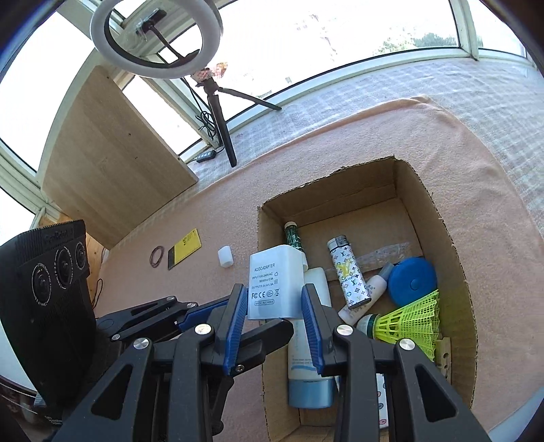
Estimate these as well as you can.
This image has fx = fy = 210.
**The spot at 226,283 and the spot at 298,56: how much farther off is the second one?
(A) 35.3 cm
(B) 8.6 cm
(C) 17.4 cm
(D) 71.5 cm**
B

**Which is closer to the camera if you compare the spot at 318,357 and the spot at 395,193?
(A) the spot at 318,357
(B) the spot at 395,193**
A

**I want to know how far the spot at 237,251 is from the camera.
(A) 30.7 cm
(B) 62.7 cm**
A

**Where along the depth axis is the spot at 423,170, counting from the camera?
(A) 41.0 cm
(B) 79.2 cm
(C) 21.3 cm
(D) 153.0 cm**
C

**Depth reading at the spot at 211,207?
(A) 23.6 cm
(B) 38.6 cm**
B

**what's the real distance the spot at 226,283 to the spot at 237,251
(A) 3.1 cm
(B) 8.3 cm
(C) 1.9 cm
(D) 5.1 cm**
D

